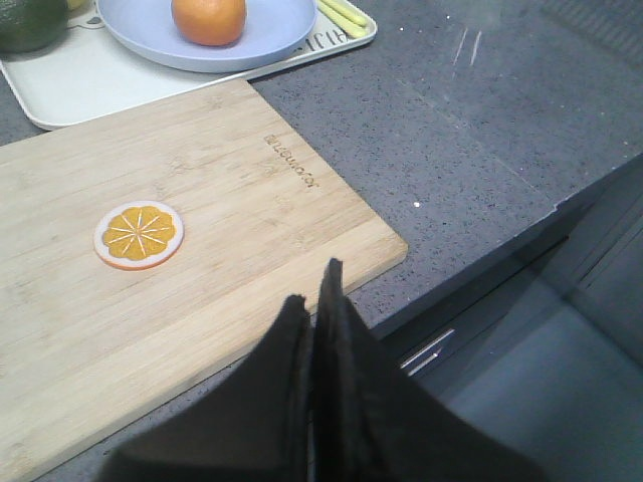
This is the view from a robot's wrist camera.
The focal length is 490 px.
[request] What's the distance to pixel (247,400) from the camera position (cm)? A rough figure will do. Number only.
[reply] 7
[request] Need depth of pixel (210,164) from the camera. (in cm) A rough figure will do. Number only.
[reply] 39
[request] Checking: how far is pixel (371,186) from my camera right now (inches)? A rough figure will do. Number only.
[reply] 16
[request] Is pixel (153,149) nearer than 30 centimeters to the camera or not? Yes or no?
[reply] No
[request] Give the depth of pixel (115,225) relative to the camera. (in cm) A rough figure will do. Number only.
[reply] 34
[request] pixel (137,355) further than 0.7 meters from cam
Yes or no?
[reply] No
